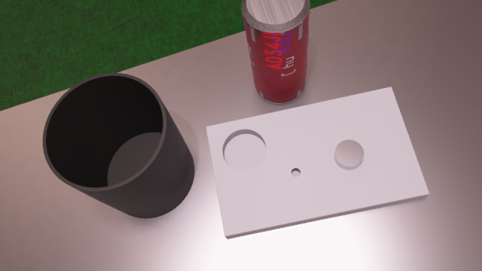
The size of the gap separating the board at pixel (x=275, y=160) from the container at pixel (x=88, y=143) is 1.9 cm.
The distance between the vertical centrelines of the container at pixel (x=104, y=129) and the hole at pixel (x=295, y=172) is 14.3 cm.
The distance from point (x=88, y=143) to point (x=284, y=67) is 18.8 cm.
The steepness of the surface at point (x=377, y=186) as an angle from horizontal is 0 degrees.
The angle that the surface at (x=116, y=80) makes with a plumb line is 1 degree.
